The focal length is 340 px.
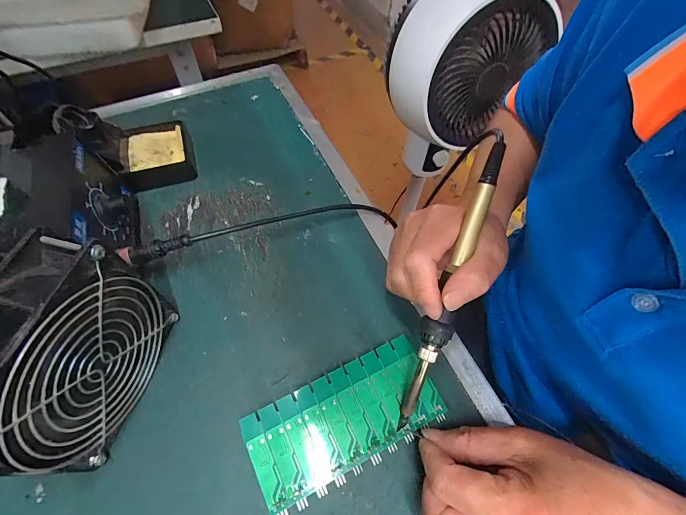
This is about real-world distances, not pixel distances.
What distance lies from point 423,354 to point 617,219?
0.15 meters

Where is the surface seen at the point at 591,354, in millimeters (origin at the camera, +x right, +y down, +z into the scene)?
(175, 68, 241)

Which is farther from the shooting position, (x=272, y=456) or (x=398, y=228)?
(x=398, y=228)

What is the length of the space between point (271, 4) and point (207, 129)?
1.52m

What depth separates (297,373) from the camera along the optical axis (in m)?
0.27

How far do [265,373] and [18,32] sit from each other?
0.54 meters

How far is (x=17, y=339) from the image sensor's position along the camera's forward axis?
0.528 feet

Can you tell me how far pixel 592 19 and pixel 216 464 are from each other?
41.3cm

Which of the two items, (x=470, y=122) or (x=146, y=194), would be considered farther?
(x=470, y=122)

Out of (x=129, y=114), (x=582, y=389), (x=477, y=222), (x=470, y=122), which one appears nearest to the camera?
(x=477, y=222)

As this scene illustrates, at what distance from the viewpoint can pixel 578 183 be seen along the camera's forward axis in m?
0.25

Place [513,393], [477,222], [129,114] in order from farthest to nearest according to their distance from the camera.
[129,114] → [513,393] → [477,222]

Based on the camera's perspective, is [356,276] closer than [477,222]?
No

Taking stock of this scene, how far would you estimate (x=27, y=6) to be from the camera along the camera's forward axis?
0.43 meters

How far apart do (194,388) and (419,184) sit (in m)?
0.75

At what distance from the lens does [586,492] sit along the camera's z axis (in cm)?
18.2

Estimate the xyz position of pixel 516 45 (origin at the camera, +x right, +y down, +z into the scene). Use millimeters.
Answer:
(246, -302, 488)

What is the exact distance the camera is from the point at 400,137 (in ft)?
4.82

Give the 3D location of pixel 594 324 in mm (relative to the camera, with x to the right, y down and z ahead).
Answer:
(172, 46, 235)

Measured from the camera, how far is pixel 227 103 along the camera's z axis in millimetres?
435

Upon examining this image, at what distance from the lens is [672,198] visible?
0.18m

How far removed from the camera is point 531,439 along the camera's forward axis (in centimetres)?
20.6

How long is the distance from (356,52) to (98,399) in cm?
217.7
